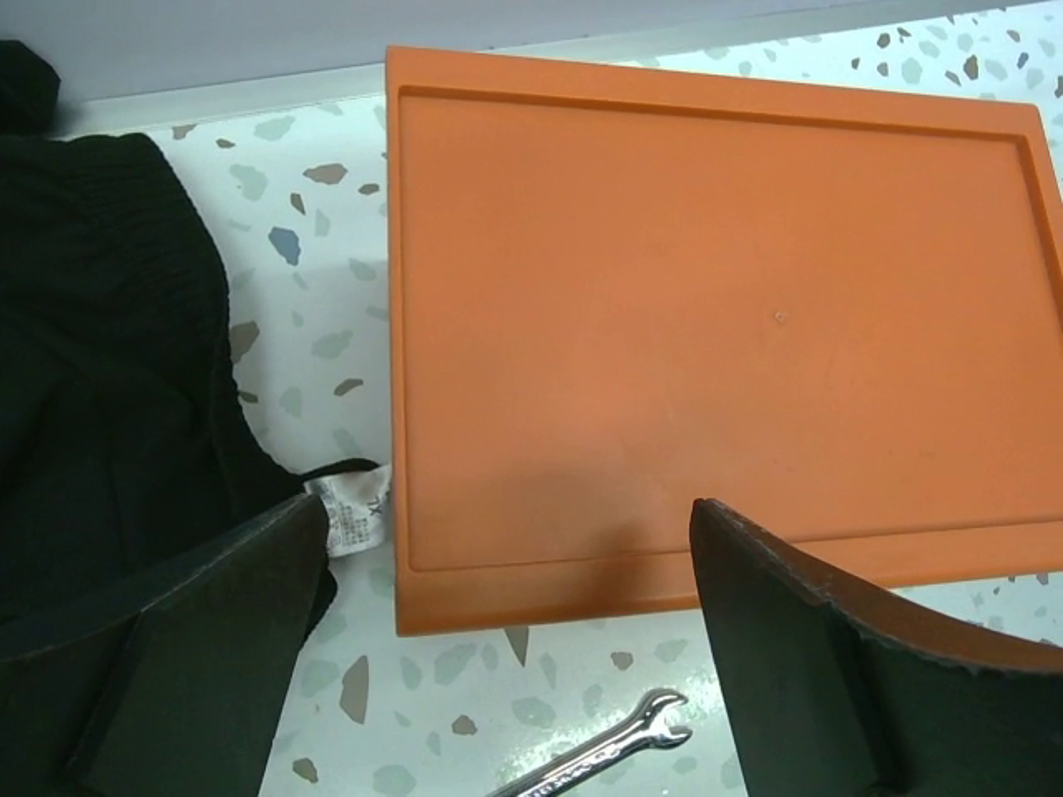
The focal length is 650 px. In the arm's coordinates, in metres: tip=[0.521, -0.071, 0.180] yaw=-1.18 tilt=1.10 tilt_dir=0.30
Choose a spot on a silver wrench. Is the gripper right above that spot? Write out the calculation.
Silver wrench: at (648, 729)
Where the gripper would land: (497, 516)
Offset right in the picture ≈ 0.089 m
Offset up in the picture ≈ -0.086 m
Picture right, in the arm's axes = (cos(yaw), sin(yaw)) = (cos(-1.18), sin(-1.18)) = (0.381, -0.925)
Picture up, in the arm's axes = (-sin(yaw), cos(yaw)) = (0.925, 0.381)
Move = offset right · picture right + offset up · picture up = 0.089 · (0.381, -0.925) + (-0.086) · (0.925, 0.381) = (-0.046, -0.115) m
Target = tip + move = (0.521, -0.071) + (-0.046, -0.115) = (0.475, -0.186) m
Distance to move = √((-0.046)² + (-0.115)²) = 0.124 m
Lined up (within 0.02 m)? 0.124 ≥ 0.02, so no
